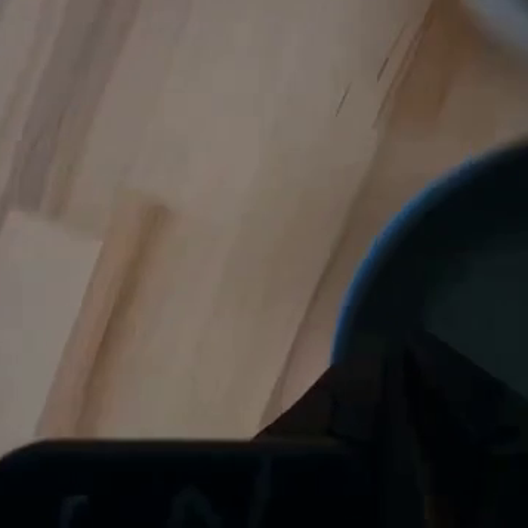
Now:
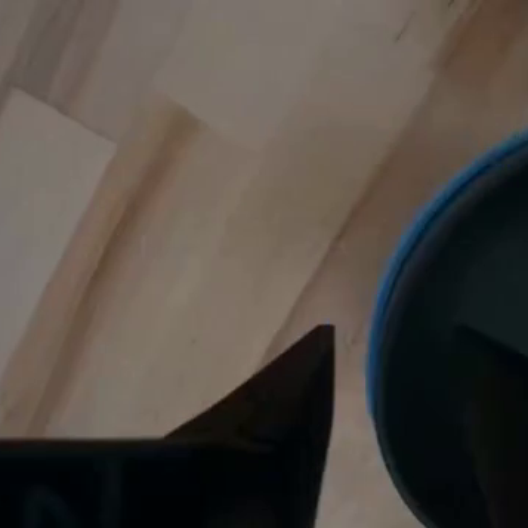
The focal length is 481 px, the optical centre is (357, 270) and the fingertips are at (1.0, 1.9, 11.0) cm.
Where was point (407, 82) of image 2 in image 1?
[356, 144]
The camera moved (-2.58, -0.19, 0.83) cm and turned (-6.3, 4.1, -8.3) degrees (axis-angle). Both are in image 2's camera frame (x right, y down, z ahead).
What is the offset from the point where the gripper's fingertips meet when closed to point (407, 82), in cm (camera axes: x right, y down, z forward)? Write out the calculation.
Match in image 1: (356, 144)
Lens distortion: small
With the camera's turn undone = (356, 144) rotated by (6.3, -4.1, 8.3) degrees = (344, 84)
Shift in x = 344 - 407 = -63 px
Pixels from centre = 344 - 357 = -13 px
Depth = (focal length × move right - pixels from centre × move ahead) / shift = (481 × (-2.58) - (-13) × 0.83) / (-63) = (-1240.98 - (-10.79)) / (-63) = -1230.19 / (-63) = 19.5 cm
Right of the camera = (x - centre x) × depth / focal length = (407 - 357) × 19.5 / 481 = 2.0 cm
Down from the camera = (y - centre y) × depth / focal length = (82 - 270) × 19.5 / 481 = -7.6 cm
Offset = (right, down, depth) - fingertips = (2.0, -7.6, 19.5) - (1.0, 1.9, 11.0) = (1.0, -9.5, 8.5) cm
Would closing now pinch that exact spot? no
